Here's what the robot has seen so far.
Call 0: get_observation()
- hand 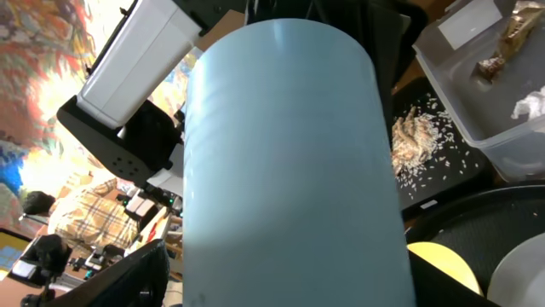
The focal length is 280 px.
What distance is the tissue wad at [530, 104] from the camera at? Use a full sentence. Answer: Looking through the camera, the tissue wad at [530, 104] is about 0.352m away.
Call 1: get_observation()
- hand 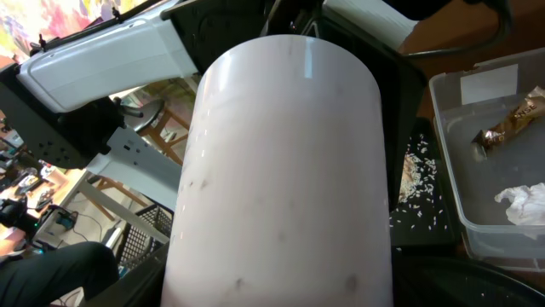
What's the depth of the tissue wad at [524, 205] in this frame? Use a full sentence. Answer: In this image, the depth of the tissue wad at [524, 205] is roughly 0.361m.
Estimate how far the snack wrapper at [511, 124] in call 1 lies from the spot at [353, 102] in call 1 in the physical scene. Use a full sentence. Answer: The Euclidean distance from the spot at [353, 102] in call 1 to the snack wrapper at [511, 124] in call 1 measures 0.548m.
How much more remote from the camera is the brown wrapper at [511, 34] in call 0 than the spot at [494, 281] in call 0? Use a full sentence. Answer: Along the depth axis, the brown wrapper at [511, 34] in call 0 lies beyond the spot at [494, 281] in call 0 by 0.149m.
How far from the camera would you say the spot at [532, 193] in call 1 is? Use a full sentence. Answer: From the lens, the spot at [532, 193] in call 1 is about 0.359m away.
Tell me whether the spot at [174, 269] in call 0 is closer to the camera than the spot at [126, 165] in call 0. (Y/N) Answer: N.
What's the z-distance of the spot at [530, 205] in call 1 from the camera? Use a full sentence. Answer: Looking through the camera, the spot at [530, 205] in call 1 is about 0.354m away.
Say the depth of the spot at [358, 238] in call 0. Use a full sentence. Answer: In camera coordinates, the spot at [358, 238] in call 0 has a depth of 0.063m.
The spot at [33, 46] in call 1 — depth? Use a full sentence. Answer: Along the camera's viewing axis, the spot at [33, 46] in call 1 is 0.296m out.
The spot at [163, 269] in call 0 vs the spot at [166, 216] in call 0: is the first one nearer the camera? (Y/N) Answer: Y.
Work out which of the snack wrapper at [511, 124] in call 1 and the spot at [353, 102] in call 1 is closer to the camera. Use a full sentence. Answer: For the snack wrapper at [511, 124] in call 1 versus the spot at [353, 102] in call 1, closer to the camera is the spot at [353, 102] in call 1.
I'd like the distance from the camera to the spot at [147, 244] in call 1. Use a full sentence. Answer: Relative to the camera, the spot at [147, 244] in call 1 sits at a depth of 1.789m.
